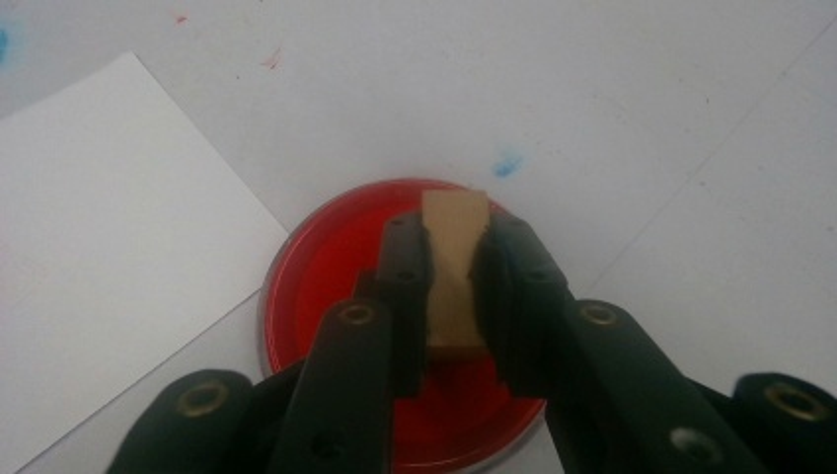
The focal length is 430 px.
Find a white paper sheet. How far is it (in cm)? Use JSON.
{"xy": [141, 236], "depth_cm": 12.9}
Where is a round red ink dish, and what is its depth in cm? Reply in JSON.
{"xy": [460, 425], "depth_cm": 9.9}
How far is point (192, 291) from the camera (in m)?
0.12
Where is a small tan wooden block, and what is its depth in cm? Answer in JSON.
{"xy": [455, 210], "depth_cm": 10.0}
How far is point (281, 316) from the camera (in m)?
0.11
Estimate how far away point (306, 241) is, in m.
0.11
